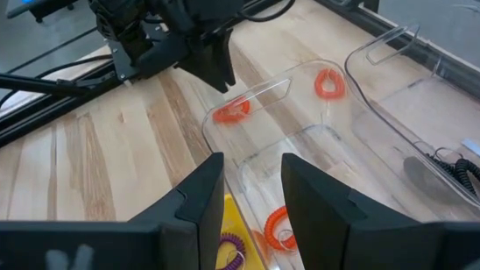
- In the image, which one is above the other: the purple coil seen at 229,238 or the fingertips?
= the fingertips
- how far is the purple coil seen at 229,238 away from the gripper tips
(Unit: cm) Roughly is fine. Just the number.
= 25
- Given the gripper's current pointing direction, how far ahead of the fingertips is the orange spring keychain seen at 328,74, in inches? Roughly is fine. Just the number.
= 14
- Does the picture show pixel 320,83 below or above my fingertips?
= above
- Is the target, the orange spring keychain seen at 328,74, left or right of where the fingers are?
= right
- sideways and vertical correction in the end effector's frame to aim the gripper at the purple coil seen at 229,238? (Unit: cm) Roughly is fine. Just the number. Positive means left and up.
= (1, -19)
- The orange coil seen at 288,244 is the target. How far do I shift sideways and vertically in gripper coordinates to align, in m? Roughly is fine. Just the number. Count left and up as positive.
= (-0.06, -0.18)
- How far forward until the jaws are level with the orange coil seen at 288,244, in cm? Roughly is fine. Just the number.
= 14
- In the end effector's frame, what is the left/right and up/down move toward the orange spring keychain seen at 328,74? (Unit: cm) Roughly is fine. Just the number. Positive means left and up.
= (-15, -4)
